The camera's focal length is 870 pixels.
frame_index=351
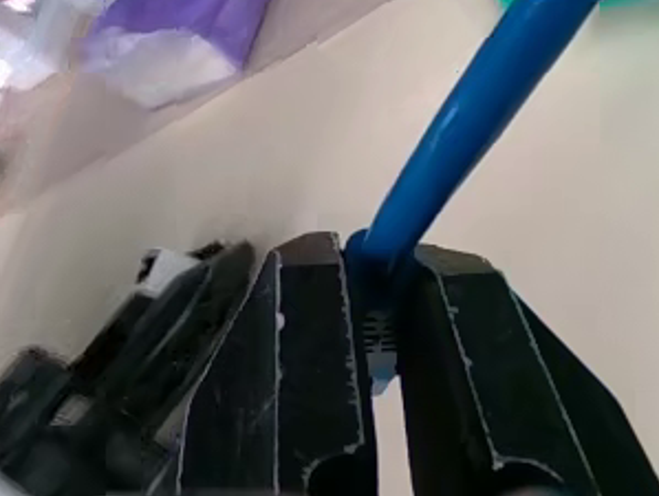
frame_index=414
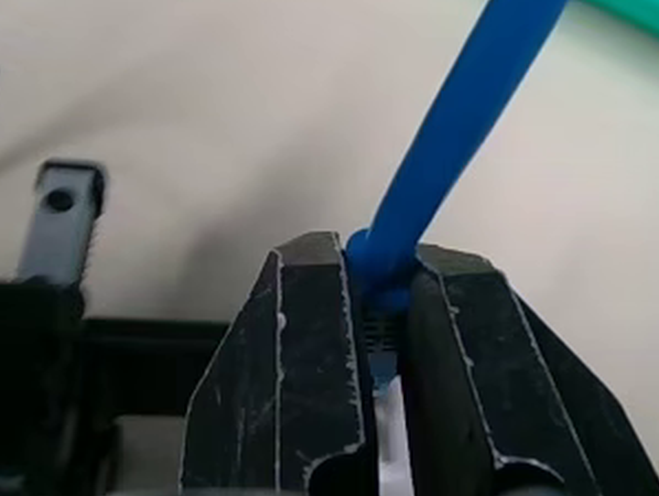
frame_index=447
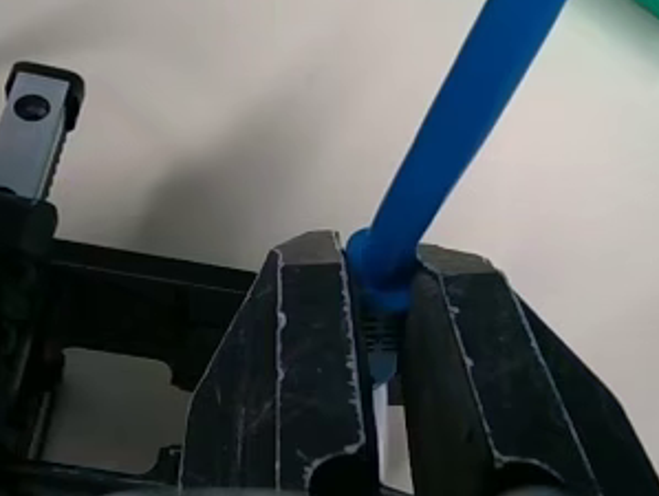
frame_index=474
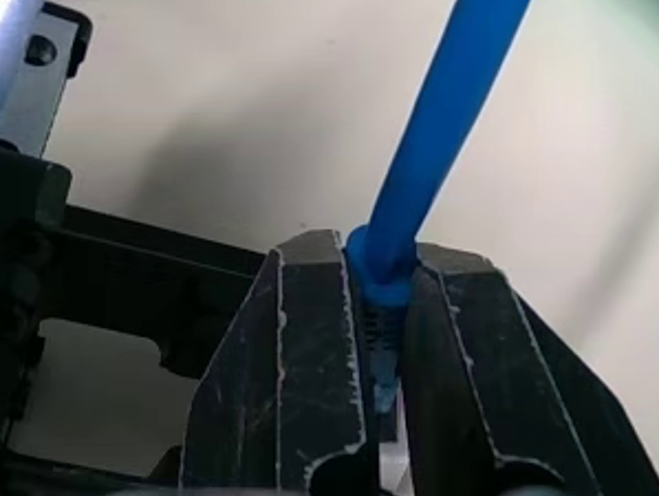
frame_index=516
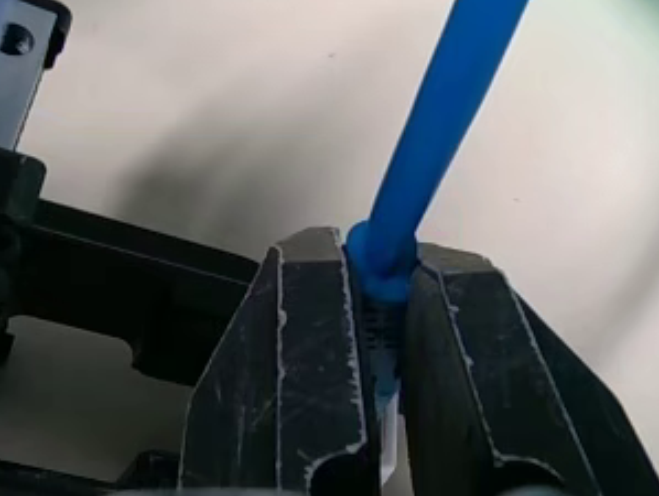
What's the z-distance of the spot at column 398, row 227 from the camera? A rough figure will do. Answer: ~10 cm.
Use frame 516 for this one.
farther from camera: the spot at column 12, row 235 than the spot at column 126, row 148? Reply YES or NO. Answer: NO.
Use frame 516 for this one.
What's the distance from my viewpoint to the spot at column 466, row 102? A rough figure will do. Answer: ~9 cm.
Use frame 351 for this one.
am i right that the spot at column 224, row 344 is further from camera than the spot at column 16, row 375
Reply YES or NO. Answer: NO.
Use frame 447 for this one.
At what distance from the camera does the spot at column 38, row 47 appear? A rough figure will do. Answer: ~20 cm.
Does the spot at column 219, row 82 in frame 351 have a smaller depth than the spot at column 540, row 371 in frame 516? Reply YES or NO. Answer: NO.
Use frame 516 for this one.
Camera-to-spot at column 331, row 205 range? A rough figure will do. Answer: ~17 cm.
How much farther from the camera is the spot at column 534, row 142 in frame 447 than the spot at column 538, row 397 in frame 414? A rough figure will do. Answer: 13 cm.
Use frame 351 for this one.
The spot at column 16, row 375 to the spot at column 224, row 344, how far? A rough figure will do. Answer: ~22 cm.
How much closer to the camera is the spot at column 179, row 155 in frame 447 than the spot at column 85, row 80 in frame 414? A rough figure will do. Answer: 4 cm.
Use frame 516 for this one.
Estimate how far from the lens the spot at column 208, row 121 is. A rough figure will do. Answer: ~17 cm.
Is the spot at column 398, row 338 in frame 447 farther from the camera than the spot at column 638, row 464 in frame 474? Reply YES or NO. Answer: YES.
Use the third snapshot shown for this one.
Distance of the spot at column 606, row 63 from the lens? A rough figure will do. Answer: ~22 cm.
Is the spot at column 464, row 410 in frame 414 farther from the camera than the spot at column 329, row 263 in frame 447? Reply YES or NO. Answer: NO.
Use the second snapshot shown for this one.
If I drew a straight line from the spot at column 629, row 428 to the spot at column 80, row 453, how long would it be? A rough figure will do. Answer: ~9 cm.
